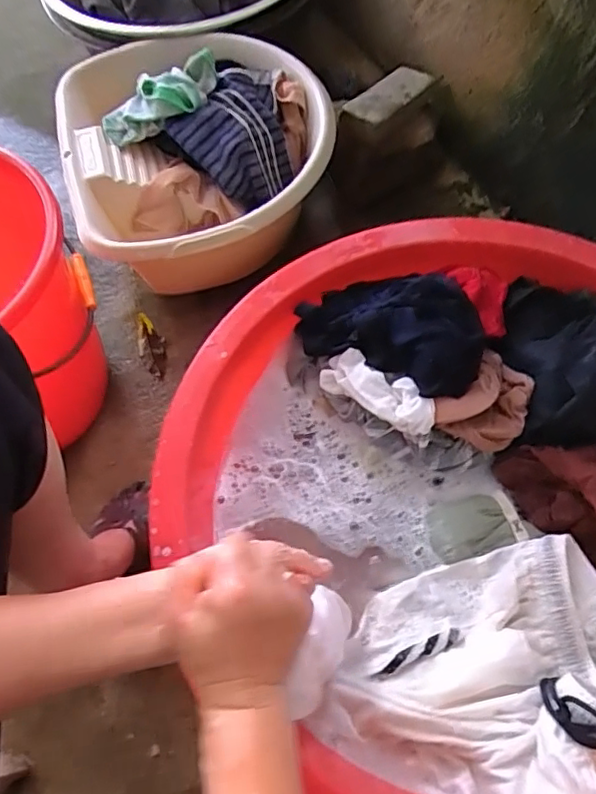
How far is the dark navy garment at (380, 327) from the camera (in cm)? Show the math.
Endpoints: (295, 333), (484, 333)
Real size ≈ 23.2 cm
Size in pixels = 484 - 295 = 189 px
Focal length ≈ 580 px
Distance from the camera = focal length × real size / size in pixels = 580 × 23.2 / 189 = 71.2 cm
